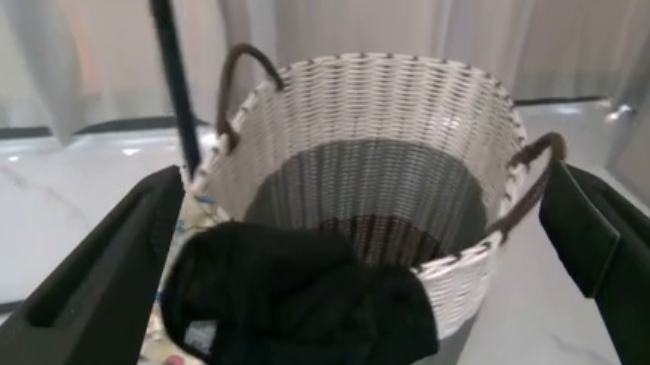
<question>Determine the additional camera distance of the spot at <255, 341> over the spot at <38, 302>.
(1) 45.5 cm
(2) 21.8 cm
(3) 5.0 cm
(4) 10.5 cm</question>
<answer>2</answer>
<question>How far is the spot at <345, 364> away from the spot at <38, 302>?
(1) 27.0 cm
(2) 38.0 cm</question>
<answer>1</answer>
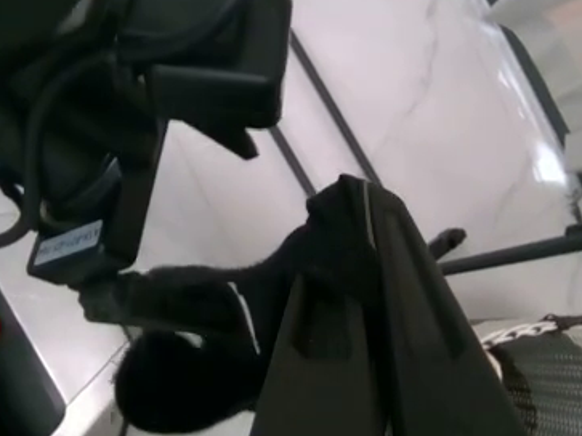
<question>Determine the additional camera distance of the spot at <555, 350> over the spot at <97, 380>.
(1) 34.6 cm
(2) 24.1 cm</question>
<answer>2</answer>
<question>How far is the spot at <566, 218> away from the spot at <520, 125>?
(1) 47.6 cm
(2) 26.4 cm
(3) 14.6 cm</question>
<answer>2</answer>
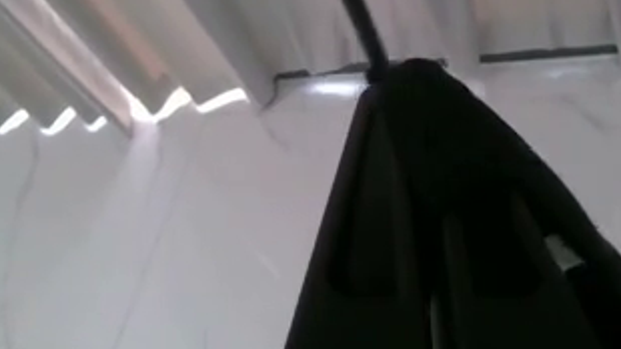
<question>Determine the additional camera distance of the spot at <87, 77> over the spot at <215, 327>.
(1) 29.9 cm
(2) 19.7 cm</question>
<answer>1</answer>
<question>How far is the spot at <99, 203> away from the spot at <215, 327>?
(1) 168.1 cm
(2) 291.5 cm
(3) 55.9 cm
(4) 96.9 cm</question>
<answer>3</answer>
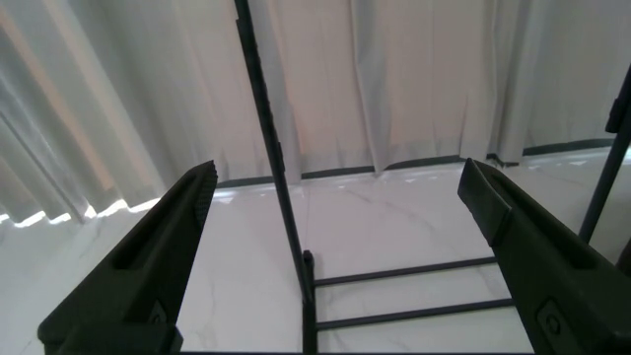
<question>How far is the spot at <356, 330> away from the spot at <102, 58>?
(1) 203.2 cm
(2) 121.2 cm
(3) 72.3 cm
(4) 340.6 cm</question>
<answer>2</answer>
